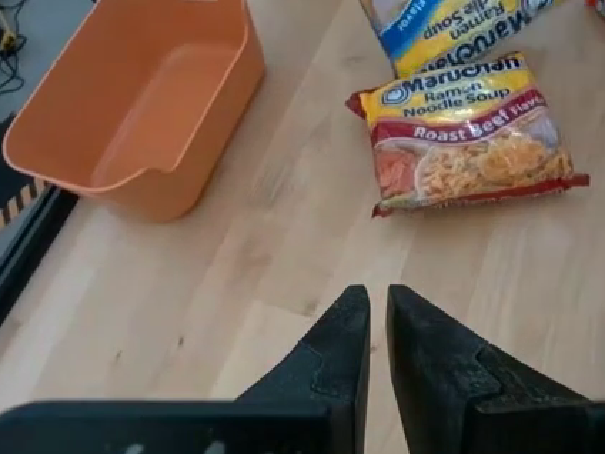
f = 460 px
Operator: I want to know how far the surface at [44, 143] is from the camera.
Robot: 38.3 centimetres
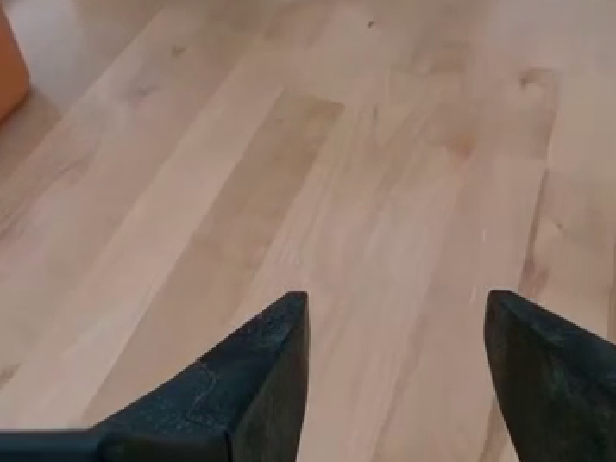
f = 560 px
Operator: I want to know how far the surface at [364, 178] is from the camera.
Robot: 34.9 centimetres
